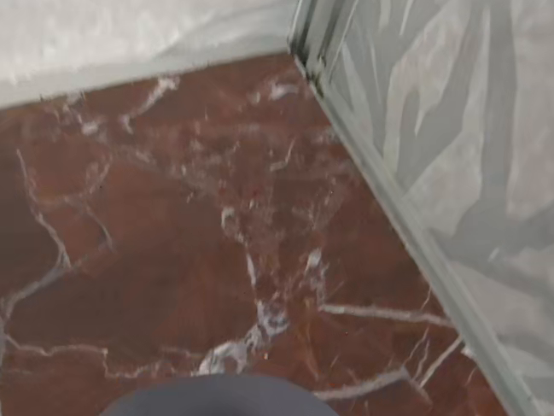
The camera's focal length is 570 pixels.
### Estimate the camera's range to the point at (532,53). (in centimetres) Digits only.
37.0

### What's the camera depth reading for the point at (196,198)? (in centimetres) Digits only.
38.7

### The point at (512,67) is how far from the camera? (in centimetres) Digits only.
38.3

### What is the Euclidean distance between the point at (532,53) and the point at (196,198)? (in centimetres) Digits only.
21.4

### Which one is farther, camera-wise: the point at (50,375) or the point at (243,272)?
point at (243,272)

### Based on this photo, what's the distance between the point at (358,355) and the point at (512,67)? (in centimetres) Digits only.
18.8

### Quick one: depth of the point at (124,276)? (in centimetres) Digits only.
34.3

### I'd like to know the distance between the point at (50,375) and the point at (243,272). (in centimetres) Digits only.
13.0

